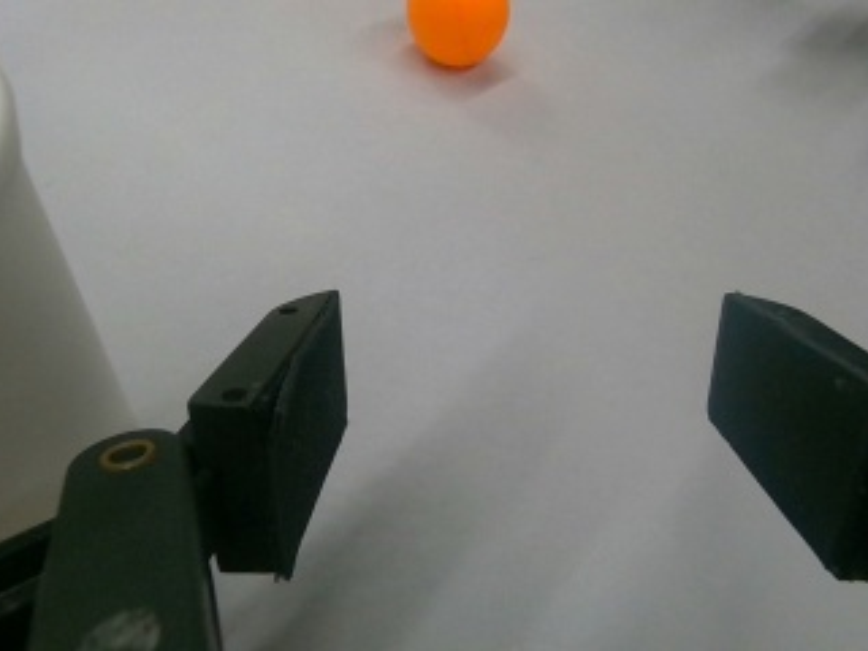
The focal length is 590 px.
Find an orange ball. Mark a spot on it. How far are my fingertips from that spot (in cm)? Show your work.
Where the fingertips would meet: at (521, 336), depth ≈ 11.2 cm
Orange ball: at (451, 42), depth ≈ 22.2 cm
Ahead = object depth − fingertip depth = 22.2 − 11.2 = 11.0 cm
Right of the fingertips ≈ -1.7 cm
Down from the fingertips ≈ -11.0 cm
Total distance = √(ahead² + right² + down²) = √(11.0² + (-1.7)² + (-11.0)²) = 15.6 cm
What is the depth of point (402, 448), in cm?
14.3
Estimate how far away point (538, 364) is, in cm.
16.4
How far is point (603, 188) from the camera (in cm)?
21.4
